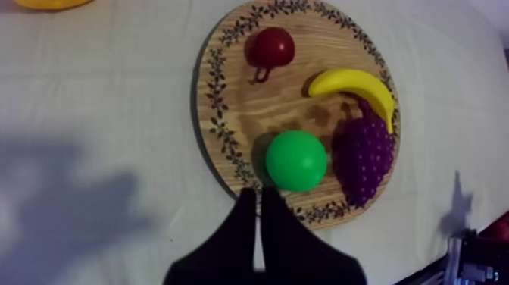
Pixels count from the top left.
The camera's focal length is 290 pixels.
> Which thirds line could the banana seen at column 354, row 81 reach without crossing the centre of the frame: right or left?
right
> Which edge of the photo, left or right, is the banana farther from?
left
